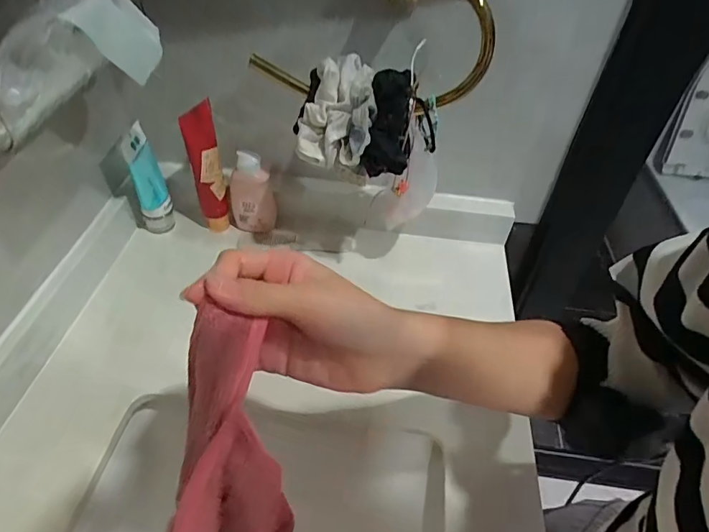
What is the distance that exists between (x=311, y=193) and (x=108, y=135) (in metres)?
0.25

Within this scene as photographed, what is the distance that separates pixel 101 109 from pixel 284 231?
253mm

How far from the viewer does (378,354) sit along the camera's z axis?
0.26 m

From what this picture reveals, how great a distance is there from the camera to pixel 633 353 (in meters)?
0.31

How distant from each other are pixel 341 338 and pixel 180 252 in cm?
41.9

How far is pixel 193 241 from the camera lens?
0.61 m

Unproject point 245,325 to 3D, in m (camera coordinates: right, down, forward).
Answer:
(-0.055, 0.030, 0.236)

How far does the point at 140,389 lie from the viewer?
47.1 centimetres

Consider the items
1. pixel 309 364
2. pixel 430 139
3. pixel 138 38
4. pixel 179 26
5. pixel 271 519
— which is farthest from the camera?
pixel 179 26

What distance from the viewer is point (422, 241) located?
2.109 feet

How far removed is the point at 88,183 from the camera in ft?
1.76

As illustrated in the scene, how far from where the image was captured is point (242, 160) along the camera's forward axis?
55.3cm

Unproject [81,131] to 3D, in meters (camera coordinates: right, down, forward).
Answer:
(-0.297, -0.146, 0.512)

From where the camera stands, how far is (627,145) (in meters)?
0.54

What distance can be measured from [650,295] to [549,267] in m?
0.38

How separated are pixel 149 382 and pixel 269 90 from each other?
342 millimetres

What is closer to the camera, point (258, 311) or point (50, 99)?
point (258, 311)

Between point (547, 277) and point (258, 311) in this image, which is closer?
point (258, 311)

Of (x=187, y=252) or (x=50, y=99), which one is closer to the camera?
(x=50, y=99)

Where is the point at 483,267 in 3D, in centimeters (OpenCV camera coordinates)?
(18.0, 0.3, 65.5)

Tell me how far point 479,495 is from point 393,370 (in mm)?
218

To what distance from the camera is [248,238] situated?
0.62 meters

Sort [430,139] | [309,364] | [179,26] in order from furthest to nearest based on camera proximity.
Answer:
[179,26], [430,139], [309,364]
